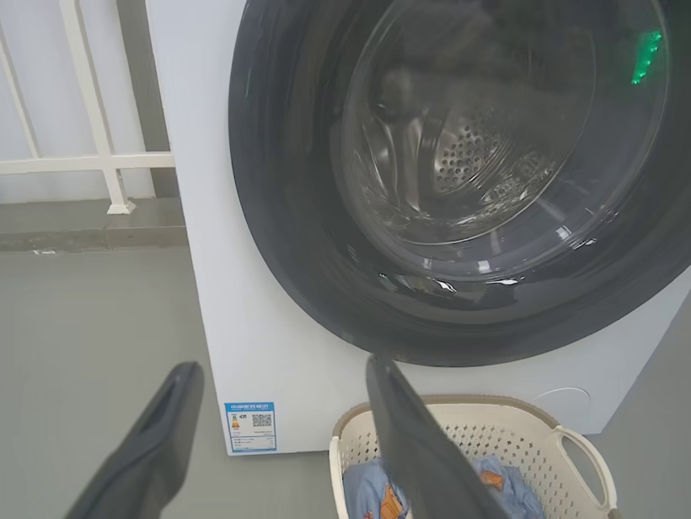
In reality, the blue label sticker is 62 mm wide.
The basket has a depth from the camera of 544 mm.
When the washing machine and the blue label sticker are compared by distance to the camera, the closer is the washing machine.
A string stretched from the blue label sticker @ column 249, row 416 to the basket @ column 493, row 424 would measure 318 mm.
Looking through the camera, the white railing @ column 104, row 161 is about 993 mm away.
